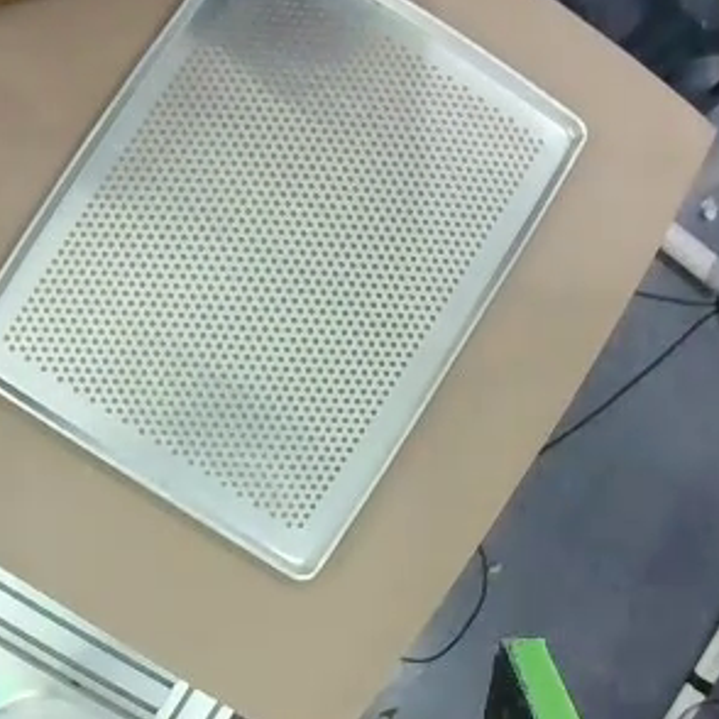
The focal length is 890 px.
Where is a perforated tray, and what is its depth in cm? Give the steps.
Position in the image: (235, 304)
Opposite edges: (97, 130), (454, 357)
Size in the image = √((454 − 97)² + (357 − 130)²) = 423 px
Real size ≈ 30.7 cm
Distance from the camera = focal length × real size ÷ size in the image = 890 × 30.7 ÷ 423 = 64.6 cm
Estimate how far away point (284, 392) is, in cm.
63.1
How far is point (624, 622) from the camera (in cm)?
156.5
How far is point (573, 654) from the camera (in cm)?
156.7
